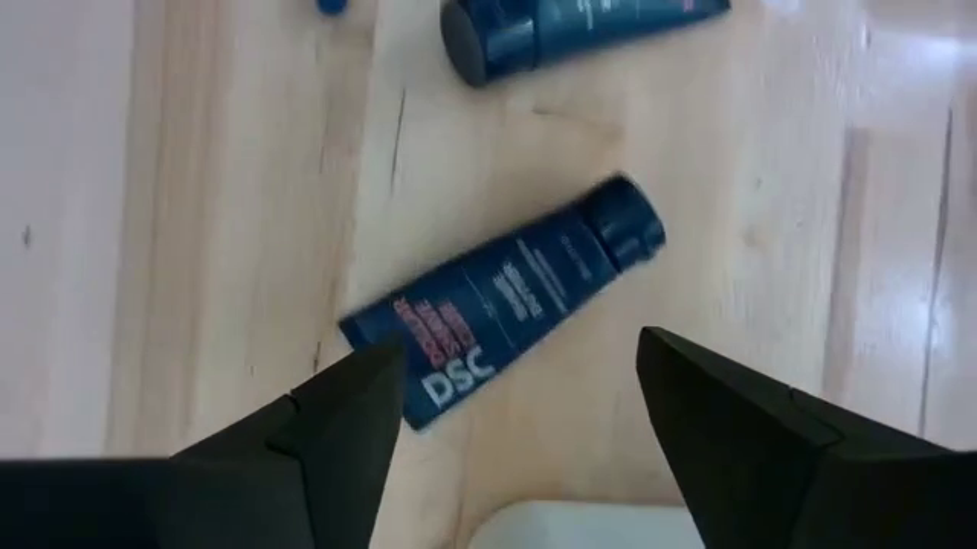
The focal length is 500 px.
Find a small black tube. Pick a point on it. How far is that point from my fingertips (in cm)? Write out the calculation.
Where the fingertips would meet: pixel (534, 356), depth ≈ 10.9 cm
Small black tube: pixel (504, 298), depth ≈ 15.5 cm
Forward = object depth - fingertip depth = 15.5 - 10.9 = 4.6 cm
Right of the fingertips ≈ -0.5 cm
Down from the fingertips ≈ -1.0 cm
Straight-line distance = √(forward² + right² + down²) = √(4.6² + (-0.5)² + (-1.0)²) = 4.7 cm
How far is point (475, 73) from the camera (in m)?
0.155
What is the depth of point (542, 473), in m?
0.173
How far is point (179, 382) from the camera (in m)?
0.157
